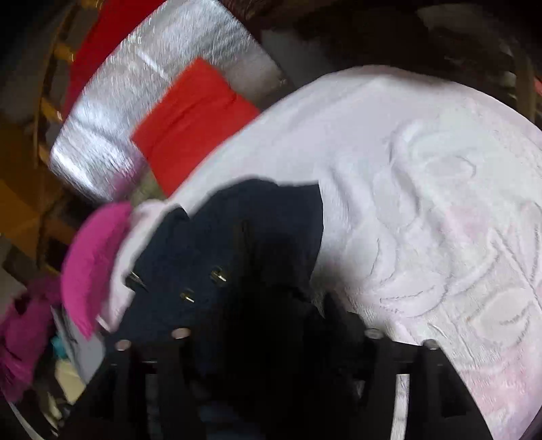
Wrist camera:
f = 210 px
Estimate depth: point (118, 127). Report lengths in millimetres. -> 570 millimetres
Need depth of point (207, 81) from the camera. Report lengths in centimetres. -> 52 centimetres
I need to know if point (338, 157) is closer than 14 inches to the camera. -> yes
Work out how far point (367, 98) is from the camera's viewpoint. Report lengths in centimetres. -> 25 centimetres
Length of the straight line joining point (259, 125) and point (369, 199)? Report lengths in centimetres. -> 35 centimetres
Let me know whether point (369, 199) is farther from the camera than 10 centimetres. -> yes
